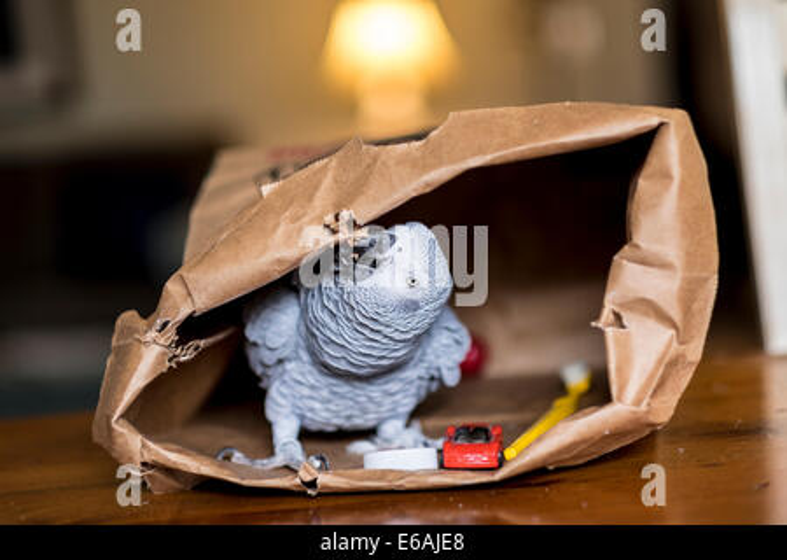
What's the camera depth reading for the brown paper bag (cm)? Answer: 69.1 centimetres
